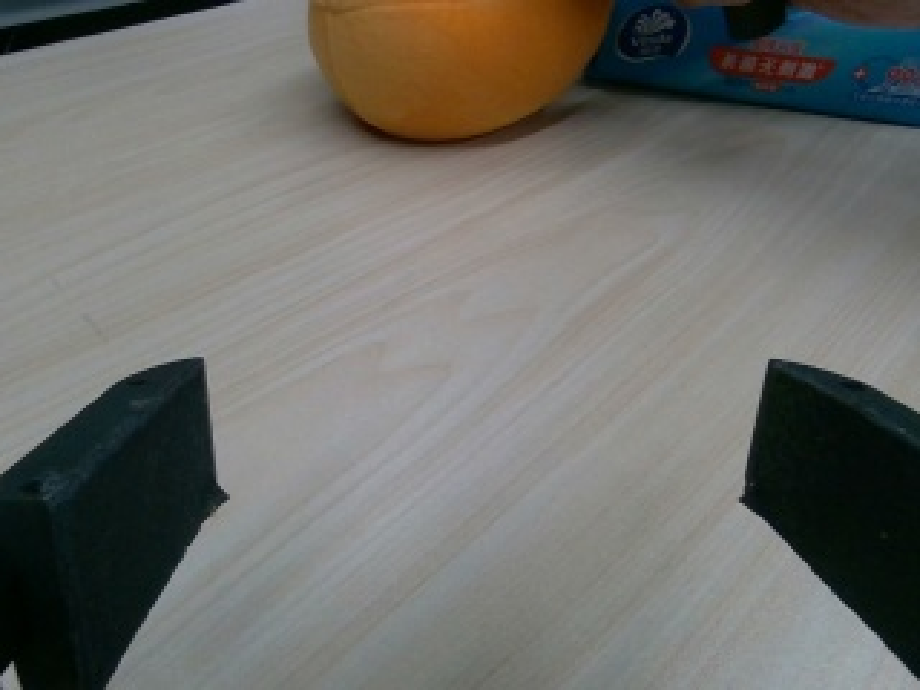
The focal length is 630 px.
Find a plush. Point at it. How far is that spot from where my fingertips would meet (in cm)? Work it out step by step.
Where the fingertips would meet: pixel (478, 386), depth ≈ 11.4 cm
Plush: pixel (441, 67), depth ≈ 27.2 cm
Ahead = object depth − fingertip depth = 27.2 − 11.4 = 15.8 cm
Right of the fingertips ≈ -0.3 cm
Down from the fingertips ≈ -12.9 cm
Straight-line distance = √(ahead² + right² + down²) = √(15.8² + (-0.3)² + (-12.9)²) = 20.4 cm
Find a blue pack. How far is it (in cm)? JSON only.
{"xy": [889, 76], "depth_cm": 31.4}
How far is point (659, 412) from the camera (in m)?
0.19
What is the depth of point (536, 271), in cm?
23.7
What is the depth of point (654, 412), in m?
0.19
